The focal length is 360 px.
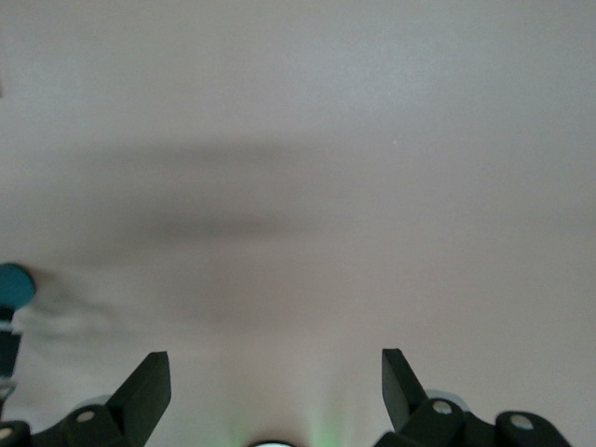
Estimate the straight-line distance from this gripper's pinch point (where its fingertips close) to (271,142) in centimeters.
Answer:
37.8

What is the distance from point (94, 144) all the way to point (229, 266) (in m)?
0.259

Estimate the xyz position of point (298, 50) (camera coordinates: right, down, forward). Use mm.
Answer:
(-2, -225, 462)

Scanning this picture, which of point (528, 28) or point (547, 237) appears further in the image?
point (547, 237)

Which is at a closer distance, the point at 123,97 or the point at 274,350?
the point at 123,97

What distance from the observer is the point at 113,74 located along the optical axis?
47.6 centimetres

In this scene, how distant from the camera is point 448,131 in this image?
48.9 cm

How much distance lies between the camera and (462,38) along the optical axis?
0.453 meters

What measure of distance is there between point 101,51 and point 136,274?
12.61 inches

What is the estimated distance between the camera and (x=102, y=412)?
0.350 ft

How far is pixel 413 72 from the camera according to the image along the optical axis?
0.466 meters

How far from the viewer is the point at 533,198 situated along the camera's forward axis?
20.25 inches

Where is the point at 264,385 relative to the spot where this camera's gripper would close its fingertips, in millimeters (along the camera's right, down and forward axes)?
(-51, 220, 463)

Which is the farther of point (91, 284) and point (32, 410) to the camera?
point (32, 410)

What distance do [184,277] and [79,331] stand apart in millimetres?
217

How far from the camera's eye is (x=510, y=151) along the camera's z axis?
0.495 metres

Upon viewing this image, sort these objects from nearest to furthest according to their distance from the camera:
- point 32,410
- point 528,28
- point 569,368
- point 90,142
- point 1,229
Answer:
point 528,28, point 90,142, point 1,229, point 569,368, point 32,410

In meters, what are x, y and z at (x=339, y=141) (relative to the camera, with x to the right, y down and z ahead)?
(0.054, -0.115, 0.496)

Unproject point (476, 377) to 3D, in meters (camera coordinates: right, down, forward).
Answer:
(0.301, 0.262, 0.612)

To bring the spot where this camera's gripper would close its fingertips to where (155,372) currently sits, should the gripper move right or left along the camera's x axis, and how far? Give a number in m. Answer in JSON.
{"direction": "left", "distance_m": 0.044}

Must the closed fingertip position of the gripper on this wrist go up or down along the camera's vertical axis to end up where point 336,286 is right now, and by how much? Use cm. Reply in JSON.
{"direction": "down", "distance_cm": 3.6}

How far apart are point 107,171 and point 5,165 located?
0.149m

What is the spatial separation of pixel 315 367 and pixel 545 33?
0.583m

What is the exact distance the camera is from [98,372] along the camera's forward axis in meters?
0.626

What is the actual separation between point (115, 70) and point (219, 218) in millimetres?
240

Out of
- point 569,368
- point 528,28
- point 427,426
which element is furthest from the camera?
point 569,368

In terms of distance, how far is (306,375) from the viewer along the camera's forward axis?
24.36 inches
